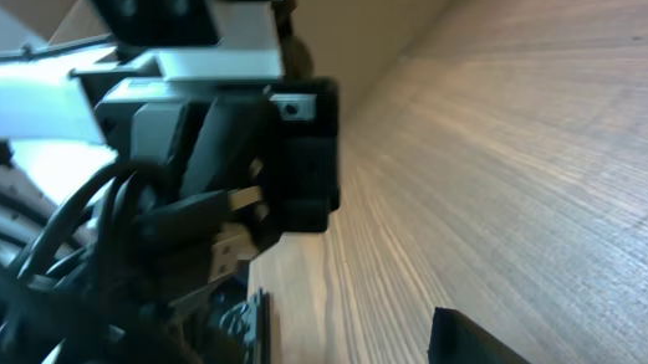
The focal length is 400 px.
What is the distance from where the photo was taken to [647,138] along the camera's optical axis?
291 millimetres

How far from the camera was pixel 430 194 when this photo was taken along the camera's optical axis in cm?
45.7

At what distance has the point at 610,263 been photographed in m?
0.255

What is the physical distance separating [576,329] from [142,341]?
25.8 centimetres

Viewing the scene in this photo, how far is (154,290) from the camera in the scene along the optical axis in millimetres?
101

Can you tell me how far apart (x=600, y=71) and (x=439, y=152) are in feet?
0.595

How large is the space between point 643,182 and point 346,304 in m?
0.289

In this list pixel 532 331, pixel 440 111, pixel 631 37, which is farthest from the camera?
pixel 440 111

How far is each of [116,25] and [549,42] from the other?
19.06 inches

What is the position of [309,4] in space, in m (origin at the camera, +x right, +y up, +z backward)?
(-0.032, 0.378, -0.852)

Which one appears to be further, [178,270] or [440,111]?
[440,111]

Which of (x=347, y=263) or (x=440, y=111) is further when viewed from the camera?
(x=440, y=111)

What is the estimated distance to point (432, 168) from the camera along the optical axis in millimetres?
490

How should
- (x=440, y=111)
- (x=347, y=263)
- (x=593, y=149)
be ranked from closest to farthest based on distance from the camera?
(x=593, y=149)
(x=347, y=263)
(x=440, y=111)

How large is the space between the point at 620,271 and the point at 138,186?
0.899 ft

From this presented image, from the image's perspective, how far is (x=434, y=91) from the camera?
630 millimetres

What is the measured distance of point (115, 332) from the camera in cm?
7.6

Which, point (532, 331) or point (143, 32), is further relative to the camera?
point (532, 331)

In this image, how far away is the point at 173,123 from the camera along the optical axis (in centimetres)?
14.2

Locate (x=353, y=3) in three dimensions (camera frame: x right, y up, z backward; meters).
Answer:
(0.063, 0.383, -0.859)

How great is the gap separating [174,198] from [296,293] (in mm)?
455

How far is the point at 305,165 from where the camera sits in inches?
6.91

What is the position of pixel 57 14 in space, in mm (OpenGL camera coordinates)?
(-589, 371, -865)
